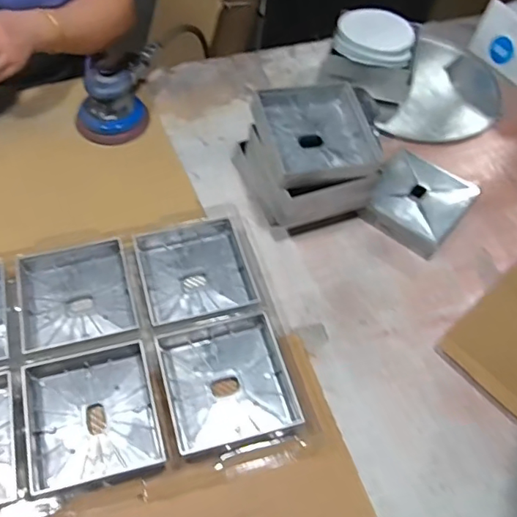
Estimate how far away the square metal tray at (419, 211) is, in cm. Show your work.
Edges: (384, 164), (464, 215)
Physical span ≈ 13.6 cm
Span in the image = sqrt((464 - 384)^2 + (215 - 164)^2) = 95 px
Focal length ≈ 500 px
Distance = focal length * physical span / span in the image = 500 * 13.6 / 95 = 71.6 cm
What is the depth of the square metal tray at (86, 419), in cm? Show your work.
Edges: (26, 432), (154, 404)
Physical span ≈ 14.2 cm
Span in the image = sqrt((154 - 26)^2 + (432 - 404)^2) = 131 px
Distance = focal length * physical span / span in the image = 500 * 14.2 / 131 = 54.2 cm
